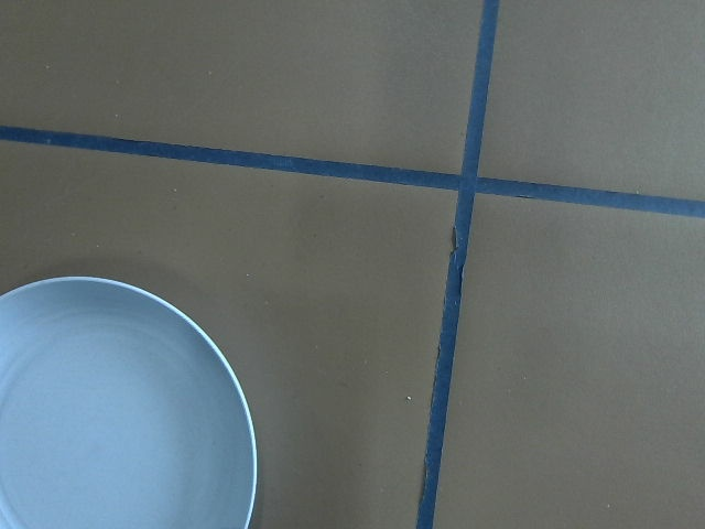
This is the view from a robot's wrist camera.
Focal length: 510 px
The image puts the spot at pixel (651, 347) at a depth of 32 centimetres.
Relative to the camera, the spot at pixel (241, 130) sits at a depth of 34 centimetres.
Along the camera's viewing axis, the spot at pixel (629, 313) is 32 centimetres out.
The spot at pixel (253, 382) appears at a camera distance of 34 centimetres.
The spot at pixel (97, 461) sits 34 centimetres from the camera.
